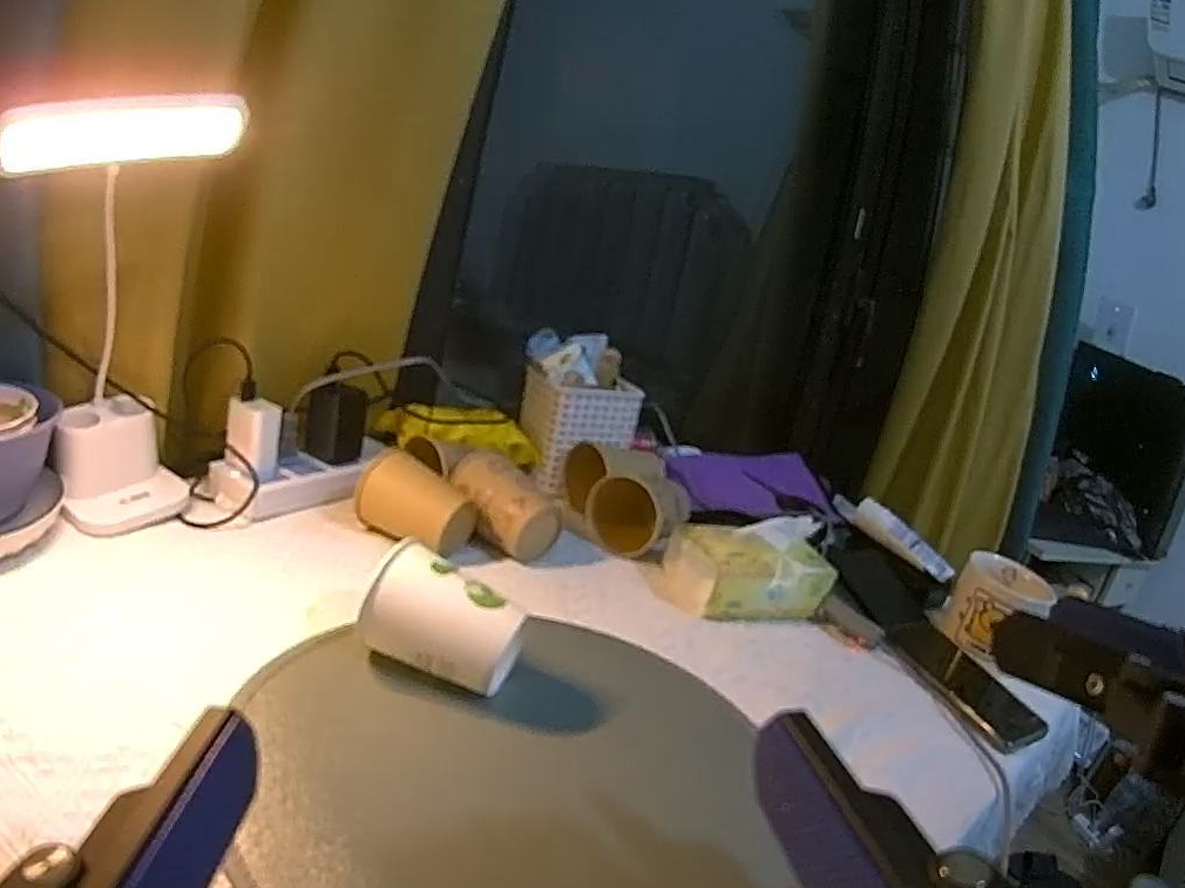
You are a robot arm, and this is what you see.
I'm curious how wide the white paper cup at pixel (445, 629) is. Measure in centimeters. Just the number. 6.3
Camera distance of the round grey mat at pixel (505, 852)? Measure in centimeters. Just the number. 31.4
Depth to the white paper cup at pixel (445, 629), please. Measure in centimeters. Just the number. 41.1
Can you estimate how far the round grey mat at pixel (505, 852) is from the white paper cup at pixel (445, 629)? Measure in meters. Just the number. 0.139
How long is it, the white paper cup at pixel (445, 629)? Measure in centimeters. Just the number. 9.5
